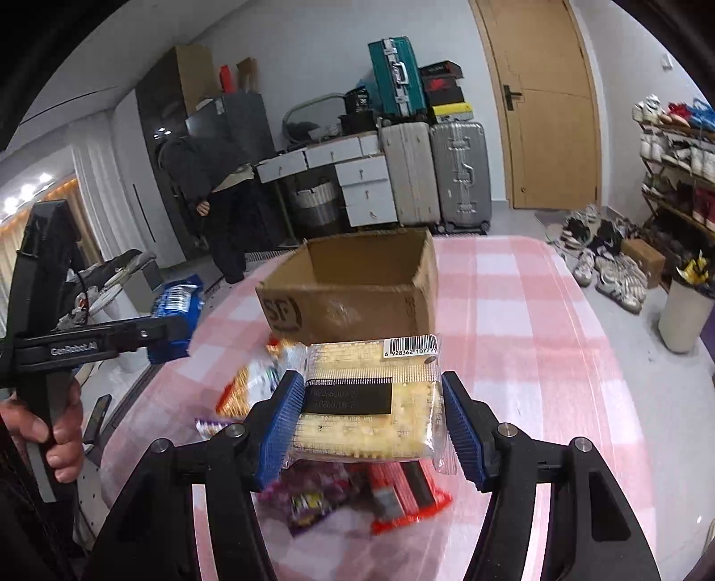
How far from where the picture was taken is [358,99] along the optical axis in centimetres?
150.9

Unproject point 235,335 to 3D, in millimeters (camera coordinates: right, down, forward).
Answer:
(-226, 44, 418)

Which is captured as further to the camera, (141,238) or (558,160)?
(141,238)

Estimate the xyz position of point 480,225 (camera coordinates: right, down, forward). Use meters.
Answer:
(0.755, -0.574, 1.735)

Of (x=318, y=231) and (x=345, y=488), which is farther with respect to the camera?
(x=318, y=231)

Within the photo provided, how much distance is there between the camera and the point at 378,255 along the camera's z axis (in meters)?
0.39

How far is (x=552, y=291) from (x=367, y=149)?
1663 mm

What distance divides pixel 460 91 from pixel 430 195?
0.80 meters

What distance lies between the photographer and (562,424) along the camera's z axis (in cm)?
19.0

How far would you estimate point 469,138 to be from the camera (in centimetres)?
139.1

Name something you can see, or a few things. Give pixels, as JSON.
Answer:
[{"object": "clear-wrapped yellow cracker pack", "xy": [371, 402]}, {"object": "blue packet", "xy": [177, 304]}, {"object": "bin", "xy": [684, 309]}]

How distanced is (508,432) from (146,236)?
377.4cm

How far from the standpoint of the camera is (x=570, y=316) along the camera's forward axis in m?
0.29

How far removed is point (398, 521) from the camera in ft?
0.51

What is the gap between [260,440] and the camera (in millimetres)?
70

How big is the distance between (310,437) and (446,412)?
0.181ft

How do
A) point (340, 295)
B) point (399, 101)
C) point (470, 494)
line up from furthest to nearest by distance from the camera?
point (399, 101) → point (340, 295) → point (470, 494)

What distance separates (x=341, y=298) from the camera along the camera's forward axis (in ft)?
0.86
